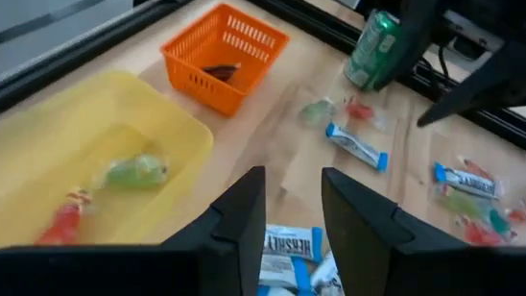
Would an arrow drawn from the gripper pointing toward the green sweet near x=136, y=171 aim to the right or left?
left
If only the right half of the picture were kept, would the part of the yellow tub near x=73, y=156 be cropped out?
yes
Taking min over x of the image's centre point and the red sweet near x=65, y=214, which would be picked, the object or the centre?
the object
